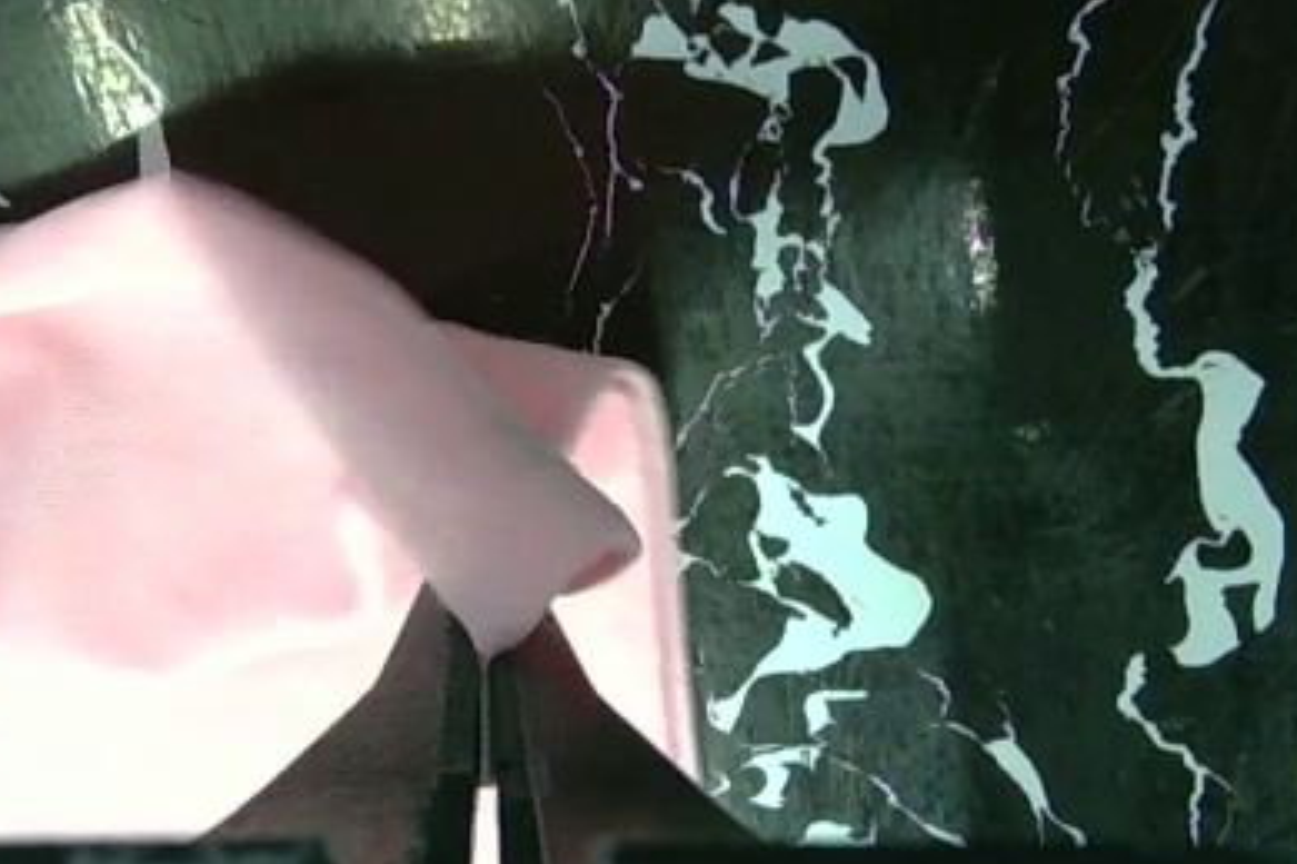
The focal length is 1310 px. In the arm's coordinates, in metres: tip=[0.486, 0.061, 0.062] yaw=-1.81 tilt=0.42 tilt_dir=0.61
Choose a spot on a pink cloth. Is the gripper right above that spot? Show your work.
Pink cloth: at (28, 532)
Spot straight below the gripper: (590, 408)
Error right in the picture: about -0.088 m
Error up in the picture: about -0.031 m
Picture right, in the arm's axes = (cos(yaw), sin(yaw)) = (cos(-1.81), sin(-1.81)) = (-0.237, -0.972)
Picture up, in the arm's axes = (-sin(yaw), cos(yaw)) = (0.972, -0.237)
Move = error right * picture right + error up * picture up = -0.088 * (-0.237, -0.972) + (-0.031) * (0.972, -0.237) = (-0.009, 0.093) m
Target = tip + move = (0.486, 0.061) + (-0.009, 0.093) = (0.477, 0.154) m
Distance to move = sqrt((-0.009)^2 + 0.093^2) = 0.093 m
Lined up (within 0.02 m)? 0.093 >= 0.02, so no
